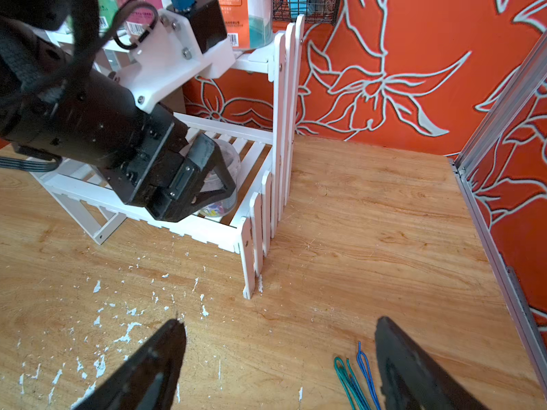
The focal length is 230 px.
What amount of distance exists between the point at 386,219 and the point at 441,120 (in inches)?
12.00

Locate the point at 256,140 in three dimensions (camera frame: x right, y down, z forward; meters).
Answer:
(-0.028, -0.101, 0.382)

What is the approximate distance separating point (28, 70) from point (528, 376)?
0.552 meters

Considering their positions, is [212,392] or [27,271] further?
[27,271]

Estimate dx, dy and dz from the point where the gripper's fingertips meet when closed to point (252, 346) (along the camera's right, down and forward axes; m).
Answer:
(-0.031, 0.128, 0.216)

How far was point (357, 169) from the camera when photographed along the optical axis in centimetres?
54.4

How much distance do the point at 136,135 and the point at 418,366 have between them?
19.7 centimetres

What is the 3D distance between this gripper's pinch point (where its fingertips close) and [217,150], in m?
0.135

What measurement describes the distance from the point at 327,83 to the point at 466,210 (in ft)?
1.320

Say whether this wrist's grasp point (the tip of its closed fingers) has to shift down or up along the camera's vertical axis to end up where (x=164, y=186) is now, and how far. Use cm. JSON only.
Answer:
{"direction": "up", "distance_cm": 6.2}

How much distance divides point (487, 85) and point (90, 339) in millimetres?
837

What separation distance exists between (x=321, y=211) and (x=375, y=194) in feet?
0.434

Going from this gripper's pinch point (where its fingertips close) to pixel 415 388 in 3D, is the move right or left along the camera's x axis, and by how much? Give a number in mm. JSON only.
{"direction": "right", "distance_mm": 41}

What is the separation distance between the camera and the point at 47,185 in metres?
0.299

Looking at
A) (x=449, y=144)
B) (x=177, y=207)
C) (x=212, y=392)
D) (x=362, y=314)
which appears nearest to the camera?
(x=177, y=207)

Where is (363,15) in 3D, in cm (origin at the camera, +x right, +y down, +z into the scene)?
(18.3, -35.9, 45.4)

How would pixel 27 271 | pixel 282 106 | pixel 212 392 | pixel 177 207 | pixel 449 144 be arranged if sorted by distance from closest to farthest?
pixel 177 207 → pixel 282 106 → pixel 212 392 → pixel 27 271 → pixel 449 144

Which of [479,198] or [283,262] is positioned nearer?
[283,262]

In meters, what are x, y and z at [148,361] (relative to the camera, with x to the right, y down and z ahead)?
(-0.039, 0.046, 0.073)

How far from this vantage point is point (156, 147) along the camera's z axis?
0.166 metres

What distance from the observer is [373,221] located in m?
0.447

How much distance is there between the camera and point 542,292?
36.8cm

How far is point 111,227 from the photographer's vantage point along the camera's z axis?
1.386 ft

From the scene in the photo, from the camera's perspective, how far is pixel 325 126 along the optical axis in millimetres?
634

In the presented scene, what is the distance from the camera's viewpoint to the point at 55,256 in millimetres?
396

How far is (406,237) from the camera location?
425 mm

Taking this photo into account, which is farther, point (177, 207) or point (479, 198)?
point (479, 198)
